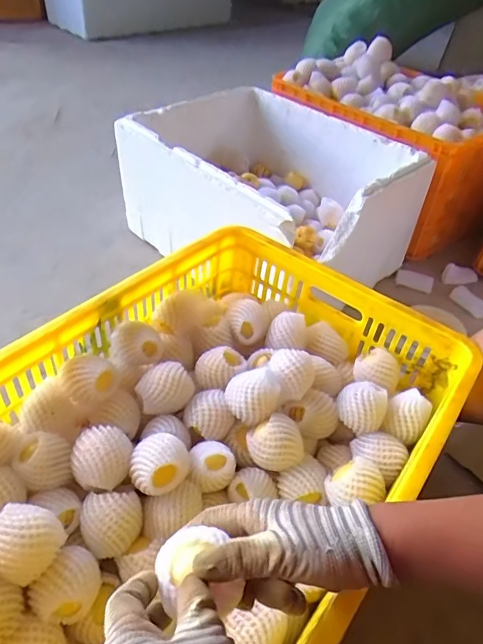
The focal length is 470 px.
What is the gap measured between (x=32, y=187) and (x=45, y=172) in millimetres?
87

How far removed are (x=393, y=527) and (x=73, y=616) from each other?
1.024ft

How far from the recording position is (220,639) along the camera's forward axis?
0.845ft

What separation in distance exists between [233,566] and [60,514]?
0.266 m

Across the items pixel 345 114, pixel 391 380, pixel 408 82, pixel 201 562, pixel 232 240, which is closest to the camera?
pixel 201 562

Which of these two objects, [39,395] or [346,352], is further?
[346,352]

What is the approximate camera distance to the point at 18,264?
3.702 feet

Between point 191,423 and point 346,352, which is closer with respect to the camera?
point 191,423

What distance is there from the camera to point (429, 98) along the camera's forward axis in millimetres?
1340

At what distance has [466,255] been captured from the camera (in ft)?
4.565

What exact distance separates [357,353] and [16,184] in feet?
3.858

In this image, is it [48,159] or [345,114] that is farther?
[48,159]

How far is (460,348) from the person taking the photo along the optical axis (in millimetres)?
593

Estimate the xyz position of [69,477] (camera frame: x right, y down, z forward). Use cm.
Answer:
(-18.6, 16.9, 50.9)

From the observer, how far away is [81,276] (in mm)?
1107

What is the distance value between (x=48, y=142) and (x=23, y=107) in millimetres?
276

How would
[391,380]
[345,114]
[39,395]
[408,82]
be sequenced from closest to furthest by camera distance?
[39,395] → [391,380] → [345,114] → [408,82]

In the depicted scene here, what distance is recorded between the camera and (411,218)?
111.2 centimetres

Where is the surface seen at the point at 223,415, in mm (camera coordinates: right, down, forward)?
(-22, 114, 572)

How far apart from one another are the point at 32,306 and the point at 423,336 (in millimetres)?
803

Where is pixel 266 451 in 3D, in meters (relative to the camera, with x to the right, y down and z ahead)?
(0.029, 0.148, 0.539)

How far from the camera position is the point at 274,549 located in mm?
314

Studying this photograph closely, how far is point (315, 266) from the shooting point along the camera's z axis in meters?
0.687
